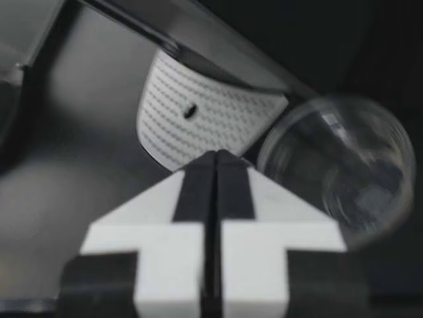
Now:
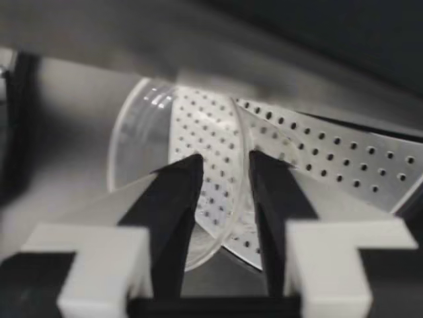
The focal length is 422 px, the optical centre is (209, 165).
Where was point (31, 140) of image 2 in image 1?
[32, 115]
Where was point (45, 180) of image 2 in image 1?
[39, 144]
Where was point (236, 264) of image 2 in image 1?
hidden
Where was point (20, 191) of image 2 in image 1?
[16, 155]
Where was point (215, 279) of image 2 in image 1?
hidden
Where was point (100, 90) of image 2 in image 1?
[94, 77]
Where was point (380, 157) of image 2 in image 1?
[255, 101]
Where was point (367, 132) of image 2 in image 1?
[251, 88]
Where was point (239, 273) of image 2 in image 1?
hidden
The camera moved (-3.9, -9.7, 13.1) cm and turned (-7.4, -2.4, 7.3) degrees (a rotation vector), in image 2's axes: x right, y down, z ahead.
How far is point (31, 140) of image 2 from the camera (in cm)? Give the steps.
Same point in image 1: (32, 115)
Lens distortion: small
Corrected for the turn = (32, 115) rotated by (7.4, 2.4, -7.3) degrees = (41, 82)
Shift in y = 82 − 140 = -58 px
Pixels from centre = 82 − 165 = -83 px
Depth = (focal length × move down − pixels from centre × move ahead) / shift = (422 × (-9.7) − (-83) × 13.1) / (-58) = (-4093.4 − (-1087.3)) / (-58) = -3006.1 / (-58) = 51.8 cm
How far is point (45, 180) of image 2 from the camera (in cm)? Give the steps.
Same point in image 1: (39, 144)
Lens distortion: small
Corrected for the turn = (39, 144) rotated by (7.4, 2.4, -7.3) degrees = (53, 110)
Shift in y = 110 − 180 = -70 px
Pixels from centre = 110 − 165 = -55 px
Depth = (focal length × move down − pixels from centre × move ahead) / shift = (422 × (-9.7) − (-55) × 13.1) / (-70) = (-4093.4 − (-720.5)) / (-70) = -3372.9 / (-70) = 48.2 cm
